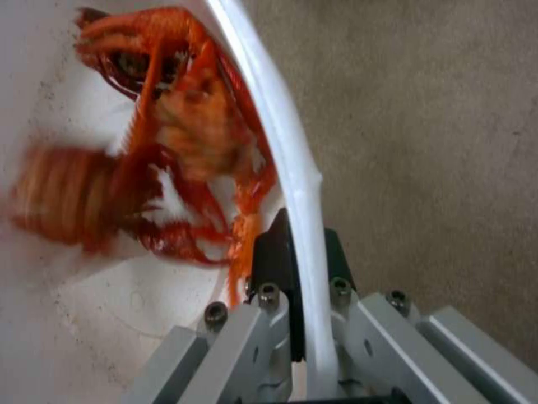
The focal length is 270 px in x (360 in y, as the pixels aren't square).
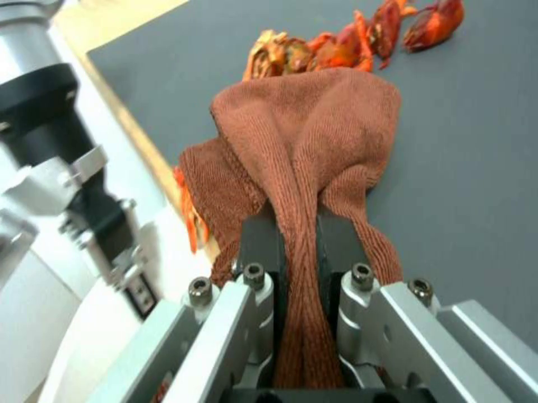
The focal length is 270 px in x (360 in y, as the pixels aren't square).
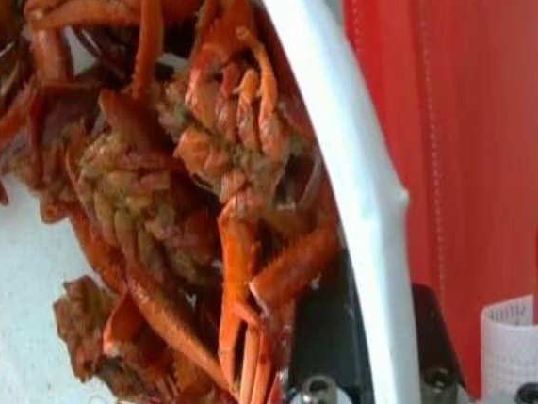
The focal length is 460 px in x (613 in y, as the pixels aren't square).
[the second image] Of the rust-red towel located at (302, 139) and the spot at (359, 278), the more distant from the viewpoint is the rust-red towel located at (302, 139).
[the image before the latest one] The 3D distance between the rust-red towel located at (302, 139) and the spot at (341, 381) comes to eight centimetres.
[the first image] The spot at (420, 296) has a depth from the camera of seventy-one centimetres.
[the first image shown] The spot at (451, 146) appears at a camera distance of sixty-four centimetres.
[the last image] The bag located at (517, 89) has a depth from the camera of seventeen centimetres.
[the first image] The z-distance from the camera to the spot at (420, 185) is sixty-seven centimetres.
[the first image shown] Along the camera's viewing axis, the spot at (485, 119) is sixty-one centimetres out.
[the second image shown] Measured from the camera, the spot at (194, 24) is thirty-eight centimetres away.
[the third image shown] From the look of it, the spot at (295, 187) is thirteen centimetres from the camera.
